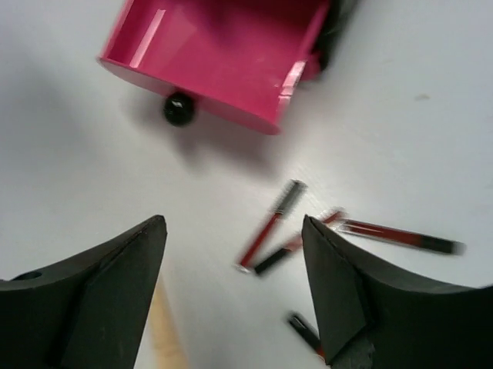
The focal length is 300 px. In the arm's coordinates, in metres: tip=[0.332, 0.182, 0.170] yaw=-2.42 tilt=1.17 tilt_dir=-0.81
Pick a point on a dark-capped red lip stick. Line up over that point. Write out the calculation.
Dark-capped red lip stick: pixel (295, 188)
Spot straight below the gripper: (253, 248)
Gap right in the image ≈ 0.043 m
Gap up in the image ≈ 0.059 m
Image right, in the arm's axes = (cos(yaw), sin(yaw)) = (cos(-2.42), sin(-2.42)) = (-0.751, -0.661)
Image up, in the arm's axes = (-sin(yaw), cos(yaw)) = (0.661, -0.751)
Move = gap right · image right + gap up · image up = 0.043 · (-0.751, -0.661) + 0.059 · (0.661, -0.751) = (0.007, -0.073) m
New position = tip + move = (0.332, 0.182) + (0.007, -0.073) = (0.339, 0.109) m
Distance to move = √(0.007² + (-0.073)²) = 0.073 m
Lined up before moving (within 0.02 m)? 0.073 ≥ 0.02, so no
